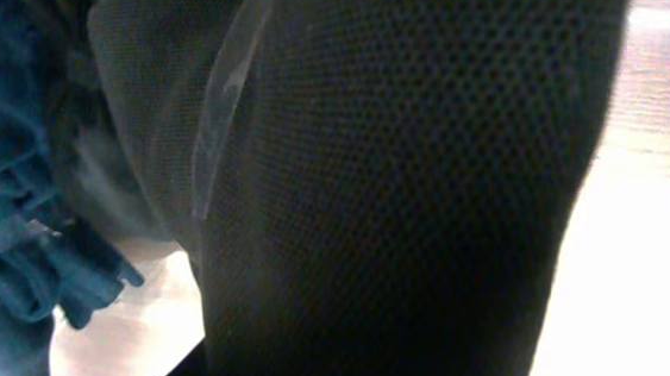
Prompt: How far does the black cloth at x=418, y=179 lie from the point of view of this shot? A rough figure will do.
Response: 50mm or so.

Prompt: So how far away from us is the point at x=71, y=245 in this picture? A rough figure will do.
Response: Depth: 172mm.

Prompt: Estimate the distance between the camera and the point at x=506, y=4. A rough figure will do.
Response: Approximately 43mm.

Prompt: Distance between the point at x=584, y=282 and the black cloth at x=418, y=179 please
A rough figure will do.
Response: Around 186mm.

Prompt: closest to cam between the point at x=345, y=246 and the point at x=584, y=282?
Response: Pretty sure it's the point at x=345, y=246.

